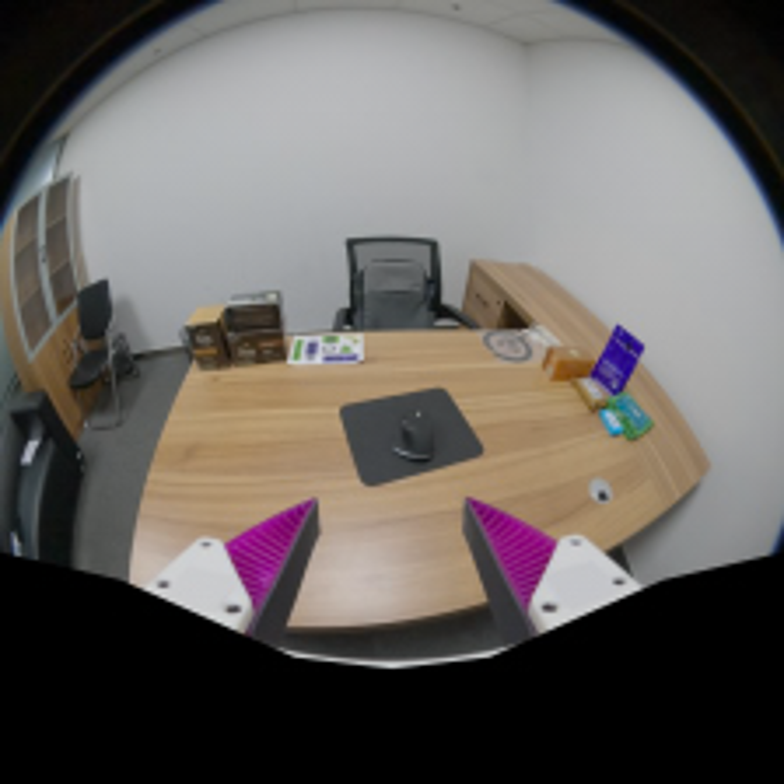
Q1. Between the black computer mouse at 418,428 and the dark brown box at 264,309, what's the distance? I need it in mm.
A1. 445

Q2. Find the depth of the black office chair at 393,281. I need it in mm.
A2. 1193

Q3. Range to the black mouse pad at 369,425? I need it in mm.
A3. 623

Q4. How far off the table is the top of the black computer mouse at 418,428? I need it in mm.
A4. 34

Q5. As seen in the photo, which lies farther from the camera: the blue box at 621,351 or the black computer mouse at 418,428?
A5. blue box

